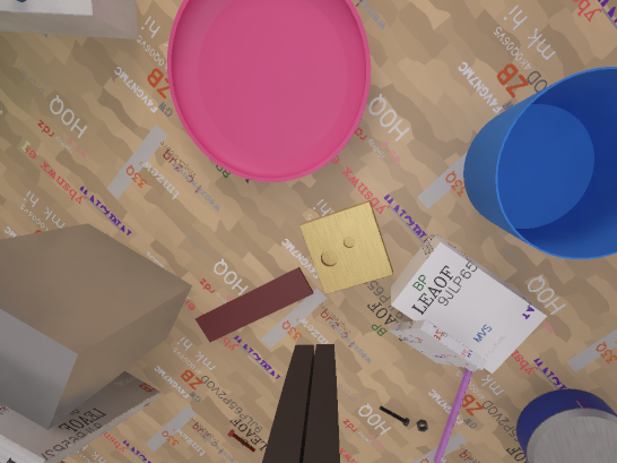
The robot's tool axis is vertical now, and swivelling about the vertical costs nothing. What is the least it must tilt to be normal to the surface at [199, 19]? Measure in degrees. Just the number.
24
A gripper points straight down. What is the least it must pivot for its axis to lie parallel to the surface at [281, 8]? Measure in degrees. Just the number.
90
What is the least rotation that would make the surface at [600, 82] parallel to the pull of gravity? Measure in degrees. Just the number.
1
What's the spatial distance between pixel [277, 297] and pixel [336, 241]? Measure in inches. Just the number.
3
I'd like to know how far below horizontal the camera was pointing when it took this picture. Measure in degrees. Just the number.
74
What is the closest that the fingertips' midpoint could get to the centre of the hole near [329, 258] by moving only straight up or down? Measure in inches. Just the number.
1
